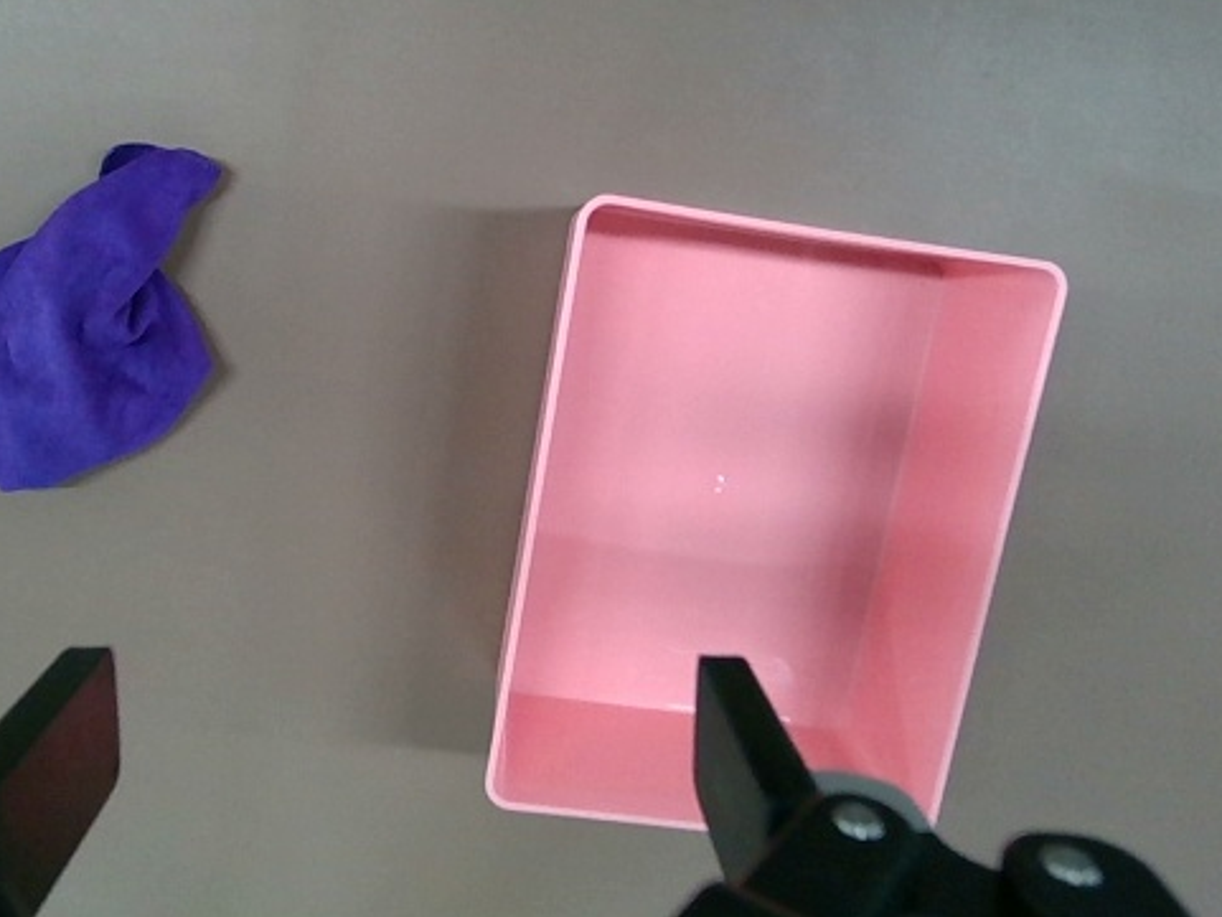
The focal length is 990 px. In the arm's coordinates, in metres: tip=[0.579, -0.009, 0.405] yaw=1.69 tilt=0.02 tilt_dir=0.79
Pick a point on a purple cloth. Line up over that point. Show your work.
Purple cloth: at (74, 334)
Going straight down, the gripper lands at: (446, 326)
Offset right in the picture ~ -0.199 m
Offset up in the picture ~ 0.004 m
Picture right, in the arm's axes = (cos(yaw), sin(yaw)) = (cos(1.69), sin(1.69)) = (-0.119, 0.993)
Picture up, in the arm's axes = (-sin(yaw), cos(yaw)) = (-0.993, -0.119)
Move = offset right * picture right + offset up * picture up = -0.199 * (-0.119, 0.993) + 0.004 * (-0.993, -0.119) = (0.020, -0.198) m
New position = tip + move = (0.579, -0.009) + (0.020, -0.198) = (0.599, -0.207) m
Distance to move = sqrt(0.020**2 + (-0.198)**2) = 0.199 m
Lined up to begin with (within 0.02 m)? 0.199 >= 0.02, so no
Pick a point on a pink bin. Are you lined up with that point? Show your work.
Pink bin: at (527, 542)
Going straight down, the gripper lands at: (446, 326)
Offset right in the picture ~ 0.041 m
Offset up in the picture ~ -0.105 m
Picture right, in the arm's axes = (cos(yaw), sin(yaw)) = (cos(1.69), sin(1.69)) = (-0.119, 0.993)
Picture up, in the arm's axes = (-sin(yaw), cos(yaw)) = (-0.993, -0.119)
Move = offset right * picture right + offset up * picture up = 0.041 * (-0.119, 0.993) + (-0.105) * (-0.993, -0.119) = (0.099, 0.053) m
New position = tip + move = (0.579, -0.009) + (0.099, 0.053) = (0.678, 0.044) m
Distance to move = sqrt(0.099**2 + 0.053**2) = 0.112 m
Lined up (within 0.02 m)? 0.112 >= 0.02, so no
